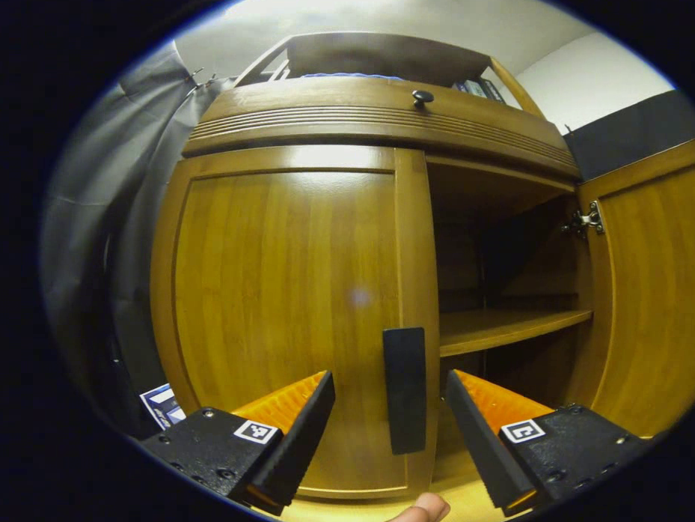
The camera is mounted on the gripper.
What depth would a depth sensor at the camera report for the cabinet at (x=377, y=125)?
19.9 centimeters

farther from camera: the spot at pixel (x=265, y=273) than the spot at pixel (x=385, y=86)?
no

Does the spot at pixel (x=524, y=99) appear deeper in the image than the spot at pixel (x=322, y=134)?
yes

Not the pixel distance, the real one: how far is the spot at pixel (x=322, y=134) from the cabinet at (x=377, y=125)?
5.5 centimeters

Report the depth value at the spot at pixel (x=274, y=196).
18.8 centimeters

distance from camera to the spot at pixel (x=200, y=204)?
18.3 centimeters

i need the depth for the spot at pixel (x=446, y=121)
20.5 centimeters

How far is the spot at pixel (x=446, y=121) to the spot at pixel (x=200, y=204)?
26.7 centimeters

